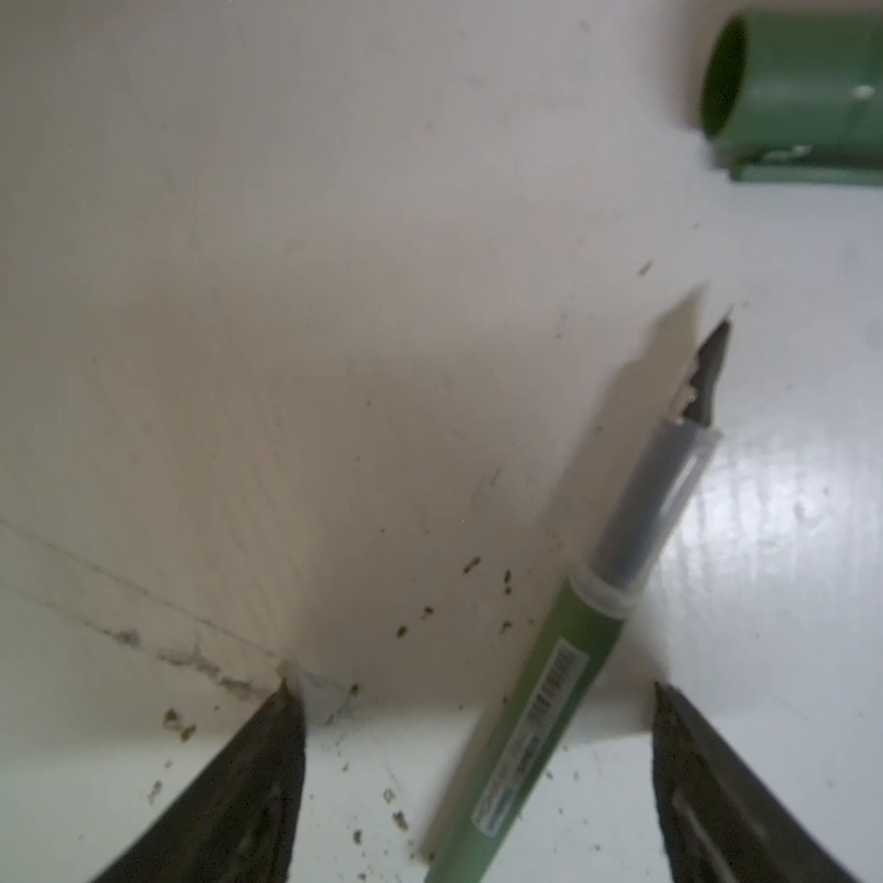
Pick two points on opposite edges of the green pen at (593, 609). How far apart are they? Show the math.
True size: about 1.1 cm
Endpoints: (560, 591), (622, 625)
Apparent size = sqrt((622 - 560)^2 + (625 - 591)^2) = 71 px
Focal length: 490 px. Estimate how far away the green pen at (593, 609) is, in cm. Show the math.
Depth = focal length * true size / apparent size = 490 * 1.1 / 71 = 7.6 cm
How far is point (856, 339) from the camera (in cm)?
7.4
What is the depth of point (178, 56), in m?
0.064
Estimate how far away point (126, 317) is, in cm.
7.4
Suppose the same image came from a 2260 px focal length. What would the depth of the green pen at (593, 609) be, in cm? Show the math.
Depth = focal length * true size / apparent size = 2260 * 1.1 / 71 = 35.0 cm
